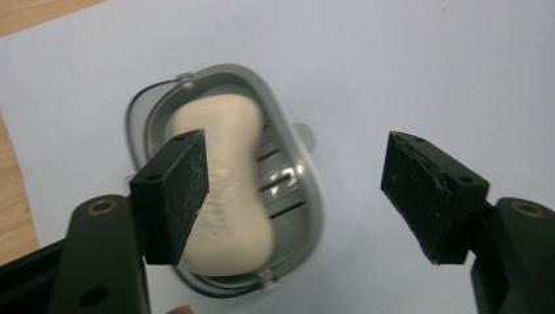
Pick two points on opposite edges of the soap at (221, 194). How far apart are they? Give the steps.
Real size ≈ 9.5 cm
Endpoints: (212, 95), (229, 275)
Size in the image = √((229 − 212)² + (275 − 95)²) = 181 px
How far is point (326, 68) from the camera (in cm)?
22.7
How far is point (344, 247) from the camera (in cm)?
19.1
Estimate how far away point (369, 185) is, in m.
0.20
